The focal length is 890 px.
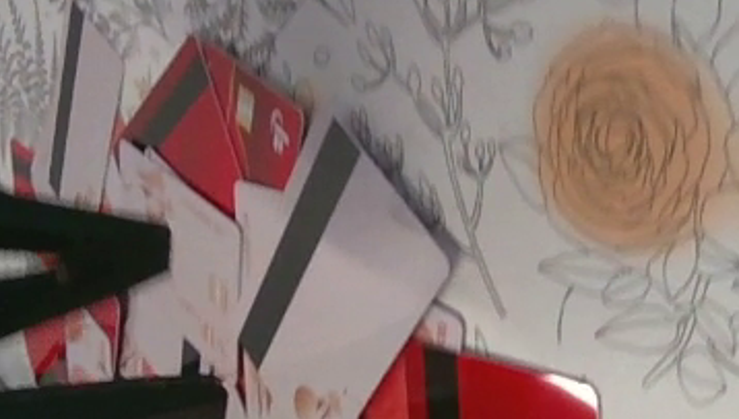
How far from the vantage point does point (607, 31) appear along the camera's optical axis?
0.496ft

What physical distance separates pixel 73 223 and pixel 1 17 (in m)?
0.260

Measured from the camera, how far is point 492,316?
7.26 inches

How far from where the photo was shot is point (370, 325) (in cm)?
21.5

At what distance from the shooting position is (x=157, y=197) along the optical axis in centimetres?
30.3

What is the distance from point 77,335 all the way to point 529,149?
11.03 inches

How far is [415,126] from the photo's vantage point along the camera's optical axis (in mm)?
194

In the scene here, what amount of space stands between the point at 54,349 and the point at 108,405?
29.0cm

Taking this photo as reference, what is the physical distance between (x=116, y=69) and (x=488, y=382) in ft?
0.634

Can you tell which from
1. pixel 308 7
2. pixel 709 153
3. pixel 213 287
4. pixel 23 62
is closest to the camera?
pixel 709 153

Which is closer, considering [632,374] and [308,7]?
[632,374]

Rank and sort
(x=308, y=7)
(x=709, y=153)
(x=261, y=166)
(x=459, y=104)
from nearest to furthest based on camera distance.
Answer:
(x=709, y=153)
(x=459, y=104)
(x=308, y=7)
(x=261, y=166)

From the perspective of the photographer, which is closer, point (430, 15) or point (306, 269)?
point (430, 15)

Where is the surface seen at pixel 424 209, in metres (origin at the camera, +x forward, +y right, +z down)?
(0.197, 0.012, 0.000)

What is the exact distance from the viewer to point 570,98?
160 millimetres

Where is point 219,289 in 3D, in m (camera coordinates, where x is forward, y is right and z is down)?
(0.275, -0.046, 0.025)

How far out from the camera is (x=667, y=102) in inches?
5.67

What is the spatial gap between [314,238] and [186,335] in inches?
3.60

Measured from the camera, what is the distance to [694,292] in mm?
146

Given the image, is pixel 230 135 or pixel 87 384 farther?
pixel 230 135

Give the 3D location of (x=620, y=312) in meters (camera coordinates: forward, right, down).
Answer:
(0.159, 0.045, 0.019)

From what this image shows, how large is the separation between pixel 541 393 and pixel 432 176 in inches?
2.02

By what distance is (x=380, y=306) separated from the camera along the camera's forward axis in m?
0.212
